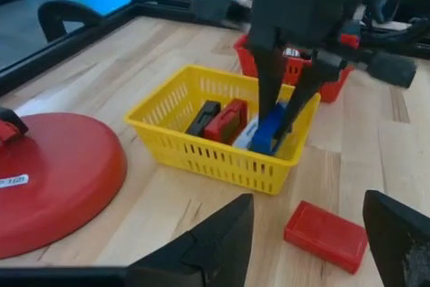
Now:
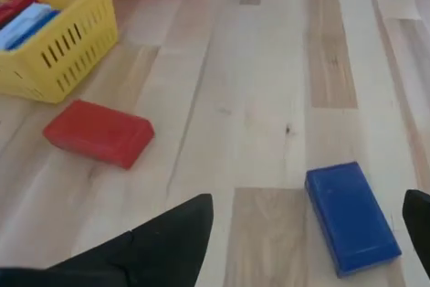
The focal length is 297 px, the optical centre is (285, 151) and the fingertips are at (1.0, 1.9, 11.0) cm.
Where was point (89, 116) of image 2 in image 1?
[318, 218]
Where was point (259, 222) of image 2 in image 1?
out of view
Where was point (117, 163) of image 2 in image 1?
[344, 266]
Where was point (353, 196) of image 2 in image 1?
out of view
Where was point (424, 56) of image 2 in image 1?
out of view
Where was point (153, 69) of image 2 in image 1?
[342, 174]
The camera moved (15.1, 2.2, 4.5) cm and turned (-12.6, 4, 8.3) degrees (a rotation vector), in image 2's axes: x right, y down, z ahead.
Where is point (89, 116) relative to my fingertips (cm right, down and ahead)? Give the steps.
Same point in image 1: (318, 218)
Lens distortion: small
With the camera's turn undone = (318, 218) rotated by (12.6, -4, -8.3) degrees = (301, 148)
Parallax in x = 301 - 89 = 212 px
Pixels from centre = 301 - 285 = 16 px
Depth = (focal length · move right - pixels from centre · move ahead) / parallax = (297 · 15.1 - 16 · 4.5) / 212 = (4484.7 - 72) / 212 = 4412.7 / 212 = 20.8 cm
Right of the camera = (x - centre x) · depth / focal length = (89 - 285) · 20.8 / 297 = -13.7 cm
Down from the camera = (y - centre y) · depth / focal length = (116 - 151) · 20.8 / 297 = -2.5 cm
Offset = (right, down, depth) - fingertips = (-13.7, -2.5, 20.8) - (1.0, 1.9, 11.0) = (-14.7, -4.4, 9.8) cm
Between the fingers? no
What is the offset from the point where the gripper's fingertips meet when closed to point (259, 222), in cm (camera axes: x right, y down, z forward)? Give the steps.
Same point in image 1: out of view, so can't triangulate
Depth by eye ≈ 18.1 cm
Right of the camera = (x - centre x) · depth / focal length = (259 - 285) · 18.1 / 297 = -1.6 cm
Down from the camera = (y - centre y) · depth / focal length = (222 - 151) · 18.1 / 297 = 4.3 cm
Offset = (right, down, depth) - fingertips = (-1.6, 4.3, 18.1) - (1.0, 1.9, 11.0) = (-2.6, 2.4, 7.1) cm
Between the fingers? no
